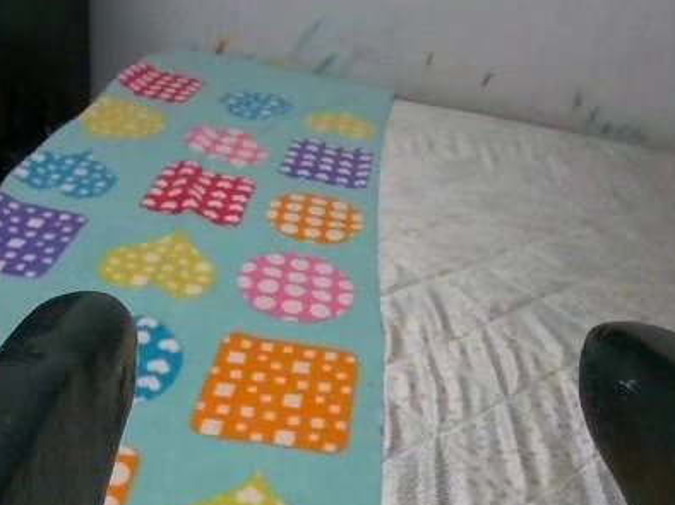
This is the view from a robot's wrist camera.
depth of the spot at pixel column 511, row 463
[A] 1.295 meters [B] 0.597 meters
B

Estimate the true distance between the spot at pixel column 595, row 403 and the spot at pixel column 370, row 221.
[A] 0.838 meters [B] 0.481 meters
A

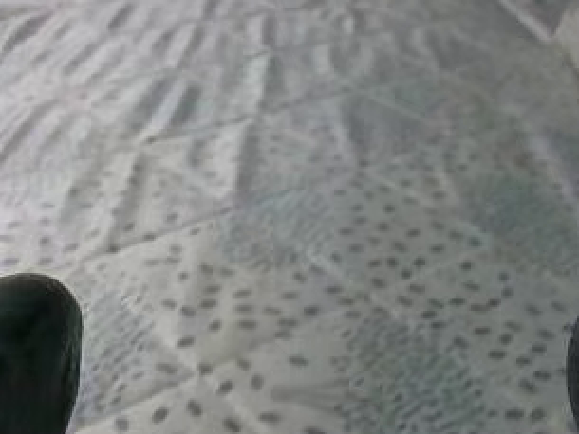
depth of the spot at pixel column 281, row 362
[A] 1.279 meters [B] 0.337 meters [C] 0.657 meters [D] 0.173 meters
B

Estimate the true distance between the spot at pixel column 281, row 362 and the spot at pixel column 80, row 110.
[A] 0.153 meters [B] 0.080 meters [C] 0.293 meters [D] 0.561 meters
C

